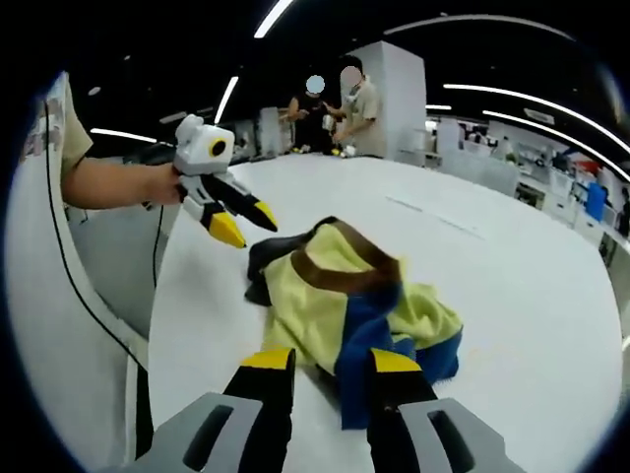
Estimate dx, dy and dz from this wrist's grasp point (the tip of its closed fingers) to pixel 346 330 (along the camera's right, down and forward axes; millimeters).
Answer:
(7, 5, 22)

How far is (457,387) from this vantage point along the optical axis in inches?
4.88

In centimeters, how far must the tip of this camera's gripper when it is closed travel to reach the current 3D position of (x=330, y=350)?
3.4

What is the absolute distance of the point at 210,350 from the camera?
179 mm

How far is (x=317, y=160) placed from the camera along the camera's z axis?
3.959 ft

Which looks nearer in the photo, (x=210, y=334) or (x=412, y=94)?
(x=210, y=334)

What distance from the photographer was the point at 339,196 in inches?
22.09

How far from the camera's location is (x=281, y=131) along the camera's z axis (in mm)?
4840

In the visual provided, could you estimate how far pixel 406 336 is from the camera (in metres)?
0.141

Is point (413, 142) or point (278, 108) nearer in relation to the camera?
point (413, 142)

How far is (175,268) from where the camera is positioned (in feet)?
1.039

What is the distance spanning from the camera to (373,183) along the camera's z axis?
2.169 ft

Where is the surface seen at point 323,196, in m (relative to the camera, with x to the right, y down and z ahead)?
(0.000, -0.149, 0.564)

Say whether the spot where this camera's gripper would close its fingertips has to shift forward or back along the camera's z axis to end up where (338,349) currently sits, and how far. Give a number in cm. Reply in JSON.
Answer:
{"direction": "forward", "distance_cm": 2.2}

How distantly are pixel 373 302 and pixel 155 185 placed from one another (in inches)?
12.22

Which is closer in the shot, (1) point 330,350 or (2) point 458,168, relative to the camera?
(1) point 330,350

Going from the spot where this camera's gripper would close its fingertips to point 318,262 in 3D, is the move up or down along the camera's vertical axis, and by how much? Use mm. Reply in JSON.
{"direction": "up", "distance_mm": 44}

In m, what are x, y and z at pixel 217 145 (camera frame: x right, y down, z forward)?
(-0.130, -0.129, 0.208)

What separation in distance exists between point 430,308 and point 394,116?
3175 millimetres

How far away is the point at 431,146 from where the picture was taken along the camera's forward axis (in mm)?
2283

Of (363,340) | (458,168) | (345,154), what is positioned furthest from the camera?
(345,154)

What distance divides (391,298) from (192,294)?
0.264 m

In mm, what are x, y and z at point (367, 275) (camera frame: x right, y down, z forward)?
(39, 22, 178)

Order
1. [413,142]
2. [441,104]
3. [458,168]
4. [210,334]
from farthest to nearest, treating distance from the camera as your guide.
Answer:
[441,104] > [413,142] > [458,168] > [210,334]

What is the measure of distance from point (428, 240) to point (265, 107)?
5824mm

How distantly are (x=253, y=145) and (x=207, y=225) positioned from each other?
18.694 ft

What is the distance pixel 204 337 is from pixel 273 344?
89mm
